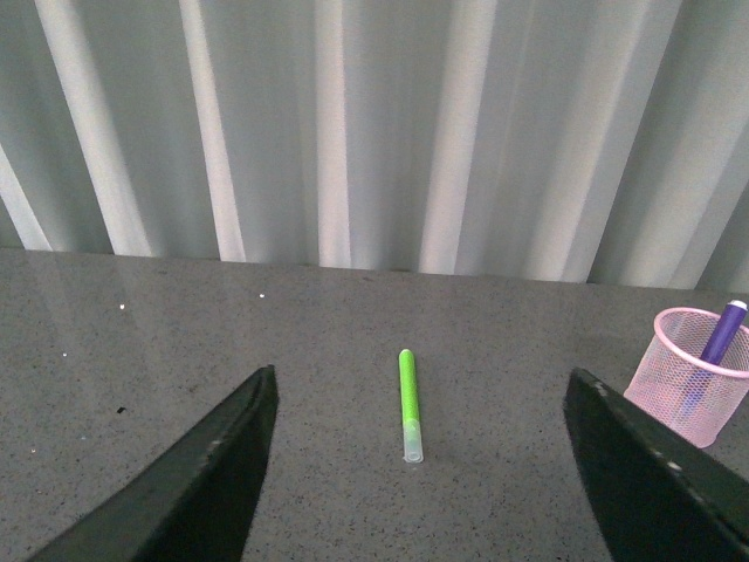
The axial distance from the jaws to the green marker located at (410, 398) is 25.8 cm.
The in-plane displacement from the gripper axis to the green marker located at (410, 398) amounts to 2.6 cm right and 24.7 cm down.
